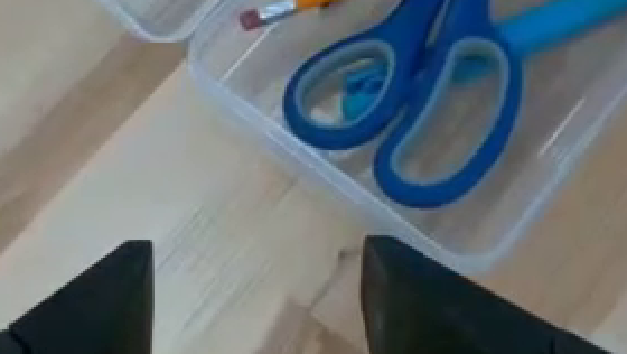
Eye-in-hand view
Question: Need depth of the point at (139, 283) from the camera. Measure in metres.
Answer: 0.088 metres

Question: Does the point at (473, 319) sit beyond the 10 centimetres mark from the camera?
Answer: no

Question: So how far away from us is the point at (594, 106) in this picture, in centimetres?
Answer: 28.6 centimetres

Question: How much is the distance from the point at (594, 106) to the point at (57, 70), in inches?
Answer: 8.1 inches

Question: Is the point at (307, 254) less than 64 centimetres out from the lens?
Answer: yes

